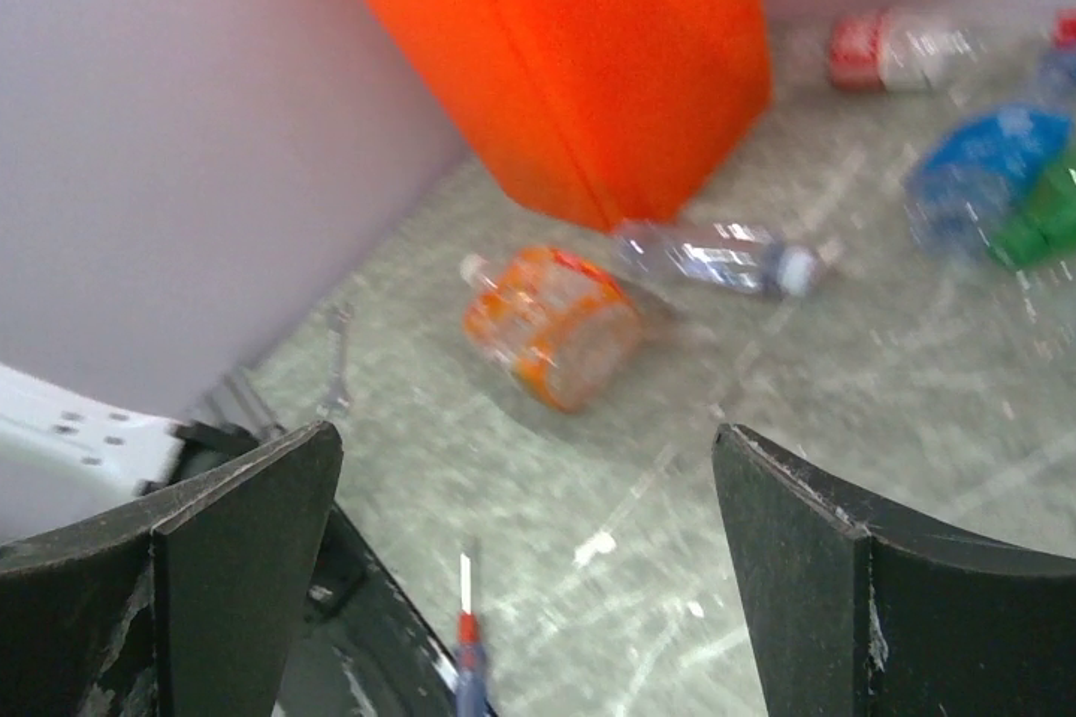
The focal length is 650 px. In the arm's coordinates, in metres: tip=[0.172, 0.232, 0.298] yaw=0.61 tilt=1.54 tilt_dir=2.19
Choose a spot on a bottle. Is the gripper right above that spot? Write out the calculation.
Bottle: at (555, 327)
Where the gripper would land: (774, 687)
Error right in the picture ≈ -0.103 m
Error up in the picture ≈ 0.251 m
Picture right, in the arm's axes = (cos(yaw), sin(yaw)) = (cos(0.61), sin(0.61)) = (0.820, 0.573)
Picture up, in the arm's axes = (-sin(yaw), cos(yaw)) = (-0.573, 0.820)
Move = error right × picture right + error up × picture up = -0.103 × (0.820, 0.573) + 0.251 × (-0.573, 0.820) = (-0.228, 0.147) m
Goal = tip + move = (0.172, 0.232) + (-0.228, 0.147) = (-0.056, 0.379) m
Distance to move = √((-0.228)² + 0.147²) = 0.271 m
Lined up (within 0.02 m)? 0.271 ≥ 0.02, so no
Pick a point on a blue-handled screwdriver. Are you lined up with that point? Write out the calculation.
Blue-handled screwdriver: at (471, 656)
Where the gripper would land: (774, 687)
Error right in the picture ≈ -0.190 m
Error up in the picture ≈ 0.033 m
Picture right, in the arm's axes = (cos(yaw), sin(yaw)) = (cos(0.61), sin(0.61)) = (0.820, 0.573)
Picture up, in the arm's axes = (-sin(yaw), cos(yaw)) = (-0.573, 0.820)
Move = error right × picture right + error up × picture up = -0.190 × (0.820, 0.573) + 0.033 × (-0.573, 0.820) = (-0.175, -0.082) m
Goal = tip + move = (0.172, 0.232) + (-0.175, -0.082) = (-0.003, 0.150) m
Distance to move = √((-0.175)² + (-0.082)²) = 0.193 m
Lined up (within 0.02 m)? 0.193 ≥ 0.02, so no
